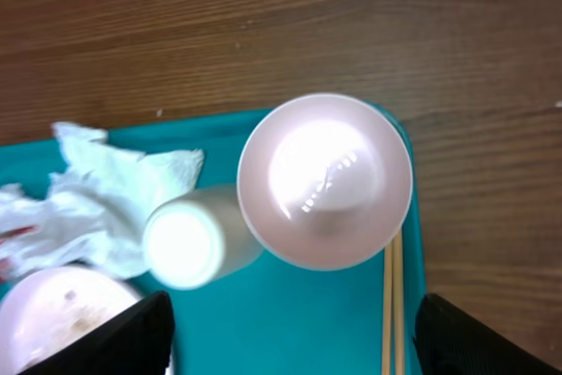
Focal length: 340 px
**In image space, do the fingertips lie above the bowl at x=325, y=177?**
No.

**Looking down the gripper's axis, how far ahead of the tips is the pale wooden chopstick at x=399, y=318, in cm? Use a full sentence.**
Measured along the approach axis, the fingertips are short of the pale wooden chopstick at x=399, y=318 by 13.1 centimetres.

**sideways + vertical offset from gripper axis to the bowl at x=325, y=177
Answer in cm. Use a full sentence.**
The alignment correction needed for the bowl at x=325, y=177 in the gripper's own frame is 2.4 centimetres right and 3.6 centimetres down.

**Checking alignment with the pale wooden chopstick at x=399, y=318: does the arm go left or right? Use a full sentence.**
The lateral correction needed for the pale wooden chopstick at x=399, y=318 is to the right.

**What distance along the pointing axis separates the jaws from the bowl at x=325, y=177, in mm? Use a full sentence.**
To be level with the bowl at x=325, y=177, the gripper must still advance 181 millimetres.

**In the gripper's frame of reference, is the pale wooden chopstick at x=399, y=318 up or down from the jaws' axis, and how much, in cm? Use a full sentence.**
The up/down move of the end effector in its own frame that lines it up with the pale wooden chopstick at x=399, y=318 is 13.8 centimetres down.

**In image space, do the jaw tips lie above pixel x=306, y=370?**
Yes.

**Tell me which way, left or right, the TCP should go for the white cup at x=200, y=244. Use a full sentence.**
With the gripper as reference, the white cup at x=200, y=244 sits to the left.

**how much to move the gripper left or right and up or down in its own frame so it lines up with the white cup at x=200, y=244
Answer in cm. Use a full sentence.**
The sideways and vertical offset from the gripper's axis to the white cup at x=200, y=244 is 5.8 centimetres left and 4.8 centimetres down.

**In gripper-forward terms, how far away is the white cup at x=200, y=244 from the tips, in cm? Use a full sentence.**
The remaining forward travel before the fingers are even with the white cup at x=200, y=244 is 10.2 centimetres.

